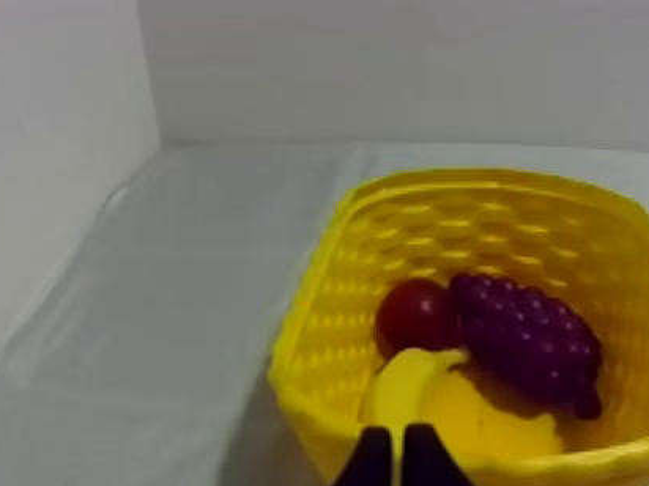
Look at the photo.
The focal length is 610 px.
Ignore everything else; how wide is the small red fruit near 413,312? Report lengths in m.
Approx. 0.050 meters.
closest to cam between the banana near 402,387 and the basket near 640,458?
The basket.
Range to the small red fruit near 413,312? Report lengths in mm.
Approx. 376 millimeters.
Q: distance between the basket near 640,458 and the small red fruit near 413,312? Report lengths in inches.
Approx. 7.7 inches.
